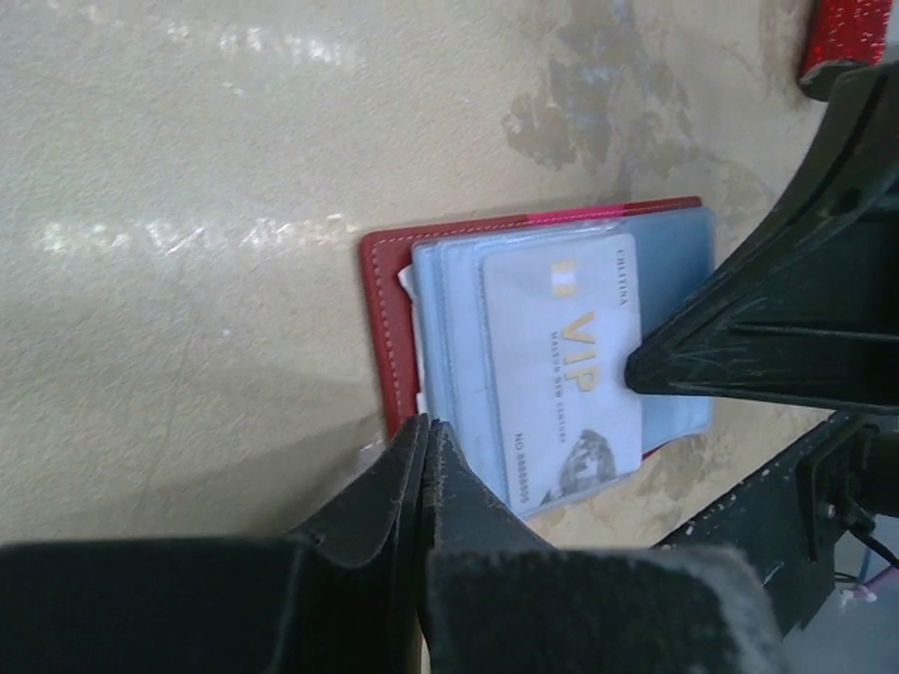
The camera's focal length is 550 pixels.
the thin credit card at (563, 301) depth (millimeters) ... 171
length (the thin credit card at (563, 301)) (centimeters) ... 8.6
